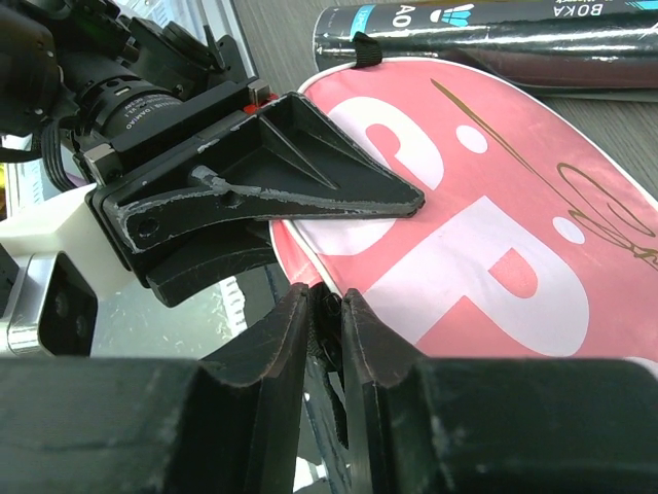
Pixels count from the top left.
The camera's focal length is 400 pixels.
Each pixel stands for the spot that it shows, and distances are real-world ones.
So how far is pixel 301,115 from pixel 154,41?
=> about 0.227 m
Nearer to camera: pixel 301,115, or pixel 618,360?
=> pixel 618,360
Can you estimate how far pixel 284,319 is from pixel 618,360?
=> about 0.081 m
What's the distance from my viewpoint to pixel 68,249?
=> about 0.157 m
Is the camera more than 0.32 m away from pixel 87,28?
=> no
Please tell me the depth of pixel 154,41 as seen from the camera.
=> about 0.334 m
Range to pixel 284,319?
=> about 0.107 m
Determine the distance from pixel 87,28 to pixel 517,134.
=> about 0.251 m
